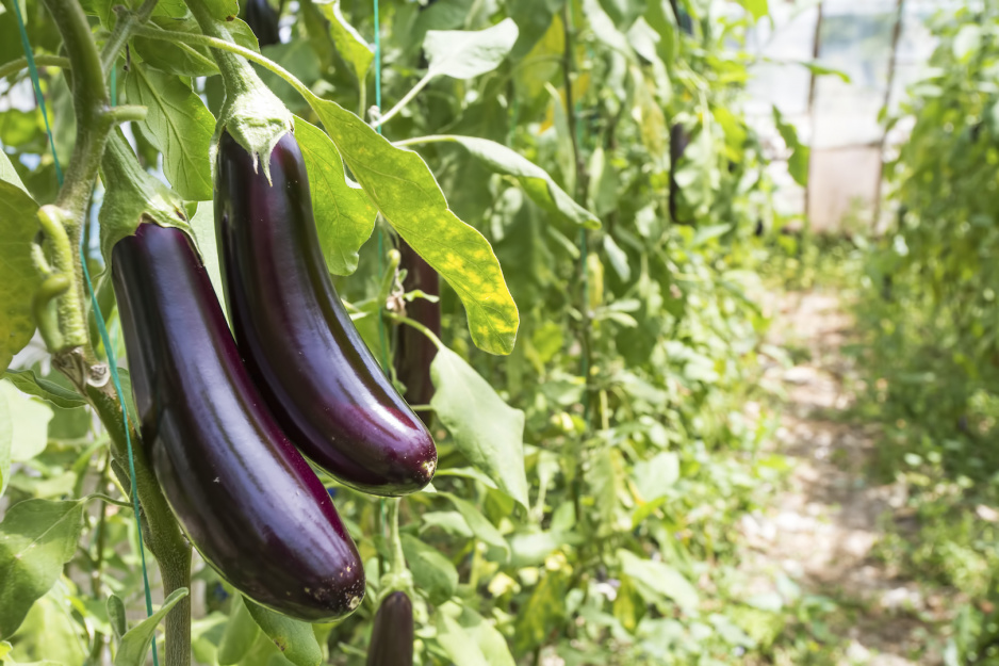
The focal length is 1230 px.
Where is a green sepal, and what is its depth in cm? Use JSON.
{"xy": [133, 197], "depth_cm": 57.3}
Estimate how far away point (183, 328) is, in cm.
56.0
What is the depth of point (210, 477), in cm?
54.4
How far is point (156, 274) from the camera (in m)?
0.564
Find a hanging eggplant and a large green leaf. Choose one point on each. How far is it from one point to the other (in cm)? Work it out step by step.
Hanging eggplant: at (224, 440), depth ≈ 54.8 cm
Large green leaf: at (426, 224), depth ≈ 64.4 cm
Gap across the image ≈ 13.5 cm
Depth gap = 64.4 - 54.8 = 9.6 cm
Distance = √(gap across the image² + depth gap²) = √(13.5² + 9.6²) = 16.6 cm
